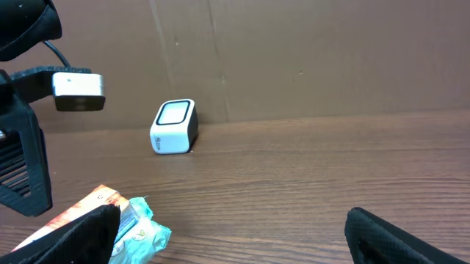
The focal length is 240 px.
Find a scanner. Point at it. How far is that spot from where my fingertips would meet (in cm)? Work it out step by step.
Where the fingertips would meet: at (232, 218), depth ≈ 9.5 cm
Scanner: at (174, 127), depth ≈ 51.8 cm
Ahead = object depth − fingertip depth = 51.8 − 9.5 = 42.3 cm
Right of the fingertips ≈ -12.7 cm
Down from the fingertips ≈ -4.3 cm
Distance = √(ahead² + right² + down²) = √(42.3² + (-12.7)² + (-4.3)²) = 44.4 cm
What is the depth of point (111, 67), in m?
0.655
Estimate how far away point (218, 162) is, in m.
0.479
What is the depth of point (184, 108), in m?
0.560
